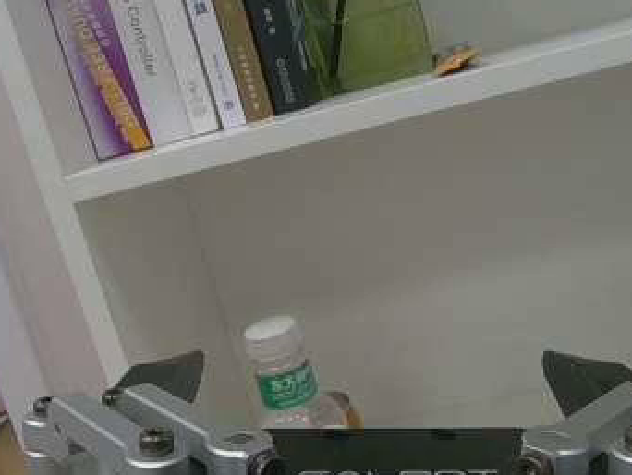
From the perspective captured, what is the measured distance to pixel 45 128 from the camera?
1.531 feet

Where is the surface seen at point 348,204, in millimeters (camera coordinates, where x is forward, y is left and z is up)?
(705, -32, 33)

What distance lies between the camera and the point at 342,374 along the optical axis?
0.752m

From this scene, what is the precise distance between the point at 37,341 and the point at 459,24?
0.536 metres

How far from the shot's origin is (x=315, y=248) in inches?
28.32

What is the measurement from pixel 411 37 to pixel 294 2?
93 mm

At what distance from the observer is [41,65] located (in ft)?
1.561

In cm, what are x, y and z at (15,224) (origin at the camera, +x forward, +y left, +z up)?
(74.8, 30.5, 1.4)

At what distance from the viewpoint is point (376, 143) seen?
68.7 cm

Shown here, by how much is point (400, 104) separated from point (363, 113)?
2.3 cm

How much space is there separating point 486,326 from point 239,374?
25.5 cm

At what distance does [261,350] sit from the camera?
514mm

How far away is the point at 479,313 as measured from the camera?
2.372ft

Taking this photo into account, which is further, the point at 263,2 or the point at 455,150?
the point at 455,150

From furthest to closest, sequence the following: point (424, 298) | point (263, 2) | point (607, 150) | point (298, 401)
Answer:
point (424, 298) → point (607, 150) → point (298, 401) → point (263, 2)

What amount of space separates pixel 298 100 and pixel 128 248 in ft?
0.561

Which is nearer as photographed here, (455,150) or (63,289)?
(455,150)

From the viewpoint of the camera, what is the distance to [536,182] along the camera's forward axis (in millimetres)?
684

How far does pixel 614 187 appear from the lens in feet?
2.228

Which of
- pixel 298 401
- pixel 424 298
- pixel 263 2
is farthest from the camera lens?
pixel 424 298

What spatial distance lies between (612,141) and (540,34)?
12.2 centimetres

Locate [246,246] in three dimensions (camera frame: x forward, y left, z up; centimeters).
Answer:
(72.4, 6.8, -0.9)

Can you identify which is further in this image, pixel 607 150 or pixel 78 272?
pixel 607 150
